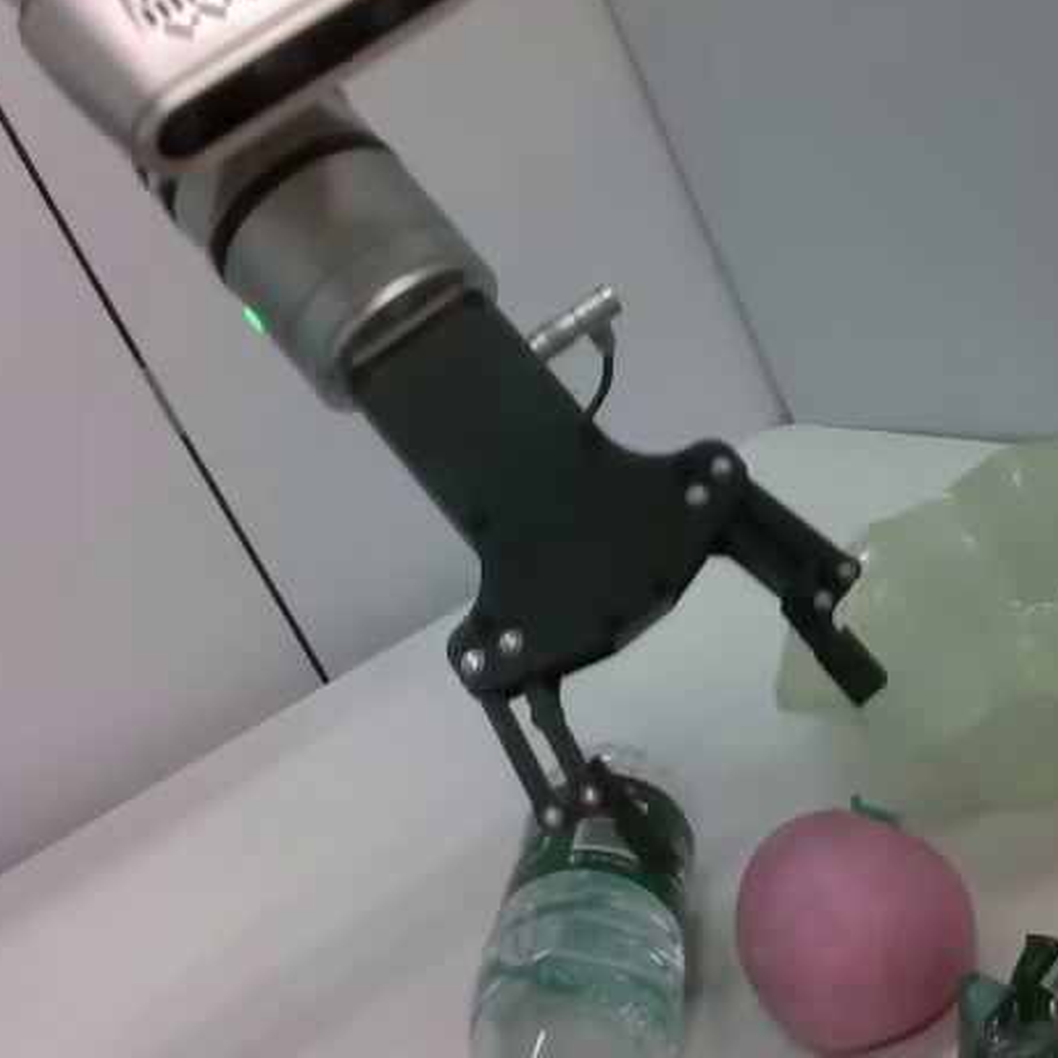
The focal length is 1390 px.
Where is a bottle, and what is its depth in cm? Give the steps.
Position in the image: (579, 978)
Endpoints: (505, 900), (682, 912)
Span in the image = √((682 - 505)² + (912 - 900)²) = 177 px
Physical span ≈ 5.3 cm
Depth = focal length × physical span / span in the image = 1390 × 5.3 / 177 = 41.6 cm
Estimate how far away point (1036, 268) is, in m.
0.680
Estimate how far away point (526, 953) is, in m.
0.389
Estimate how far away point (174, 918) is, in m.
0.639
